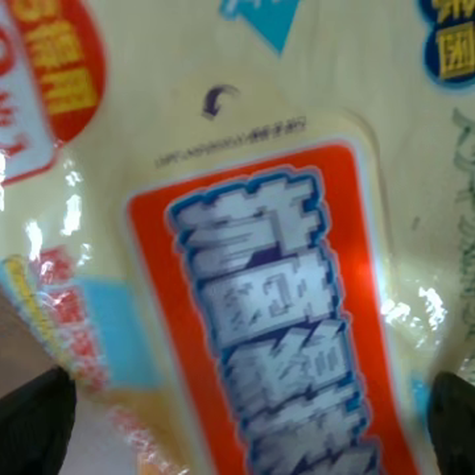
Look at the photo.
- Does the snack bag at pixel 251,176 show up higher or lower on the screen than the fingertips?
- higher
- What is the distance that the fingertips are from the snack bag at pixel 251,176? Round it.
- 5 centimeters
